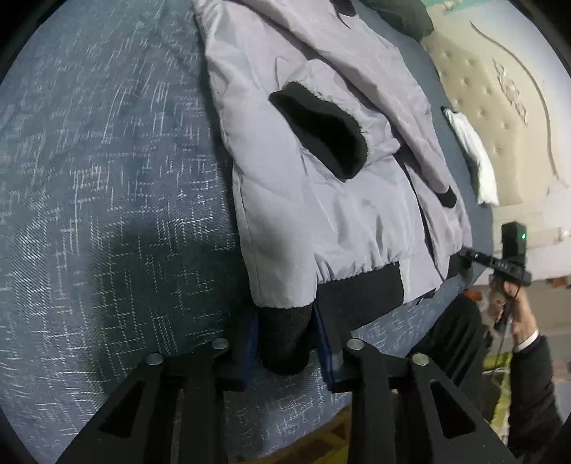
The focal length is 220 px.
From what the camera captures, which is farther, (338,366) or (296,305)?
(296,305)

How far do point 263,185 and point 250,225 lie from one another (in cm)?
2.3

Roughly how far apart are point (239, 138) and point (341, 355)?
121 mm

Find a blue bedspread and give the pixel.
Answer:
(107, 214)

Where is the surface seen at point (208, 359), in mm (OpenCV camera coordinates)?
(-30, 47, 73)

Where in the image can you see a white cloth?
(475, 157)

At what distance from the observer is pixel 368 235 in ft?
0.475

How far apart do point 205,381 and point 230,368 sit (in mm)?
14

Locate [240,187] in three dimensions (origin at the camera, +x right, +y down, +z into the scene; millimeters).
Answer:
(-25, -30, 115)

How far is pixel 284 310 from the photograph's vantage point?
0.108 meters

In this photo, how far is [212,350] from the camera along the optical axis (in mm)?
80

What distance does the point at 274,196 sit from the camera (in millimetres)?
116

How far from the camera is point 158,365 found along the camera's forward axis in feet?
0.221

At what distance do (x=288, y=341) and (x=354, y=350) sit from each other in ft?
0.129

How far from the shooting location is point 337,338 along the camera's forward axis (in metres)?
0.089

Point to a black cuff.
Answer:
(321,132)

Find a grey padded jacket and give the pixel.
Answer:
[321, 214]

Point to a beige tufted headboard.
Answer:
[500, 107]

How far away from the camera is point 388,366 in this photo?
0.236 ft

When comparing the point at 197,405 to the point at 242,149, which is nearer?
the point at 197,405

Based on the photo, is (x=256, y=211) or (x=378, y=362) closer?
(x=378, y=362)

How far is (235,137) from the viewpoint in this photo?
0.112m
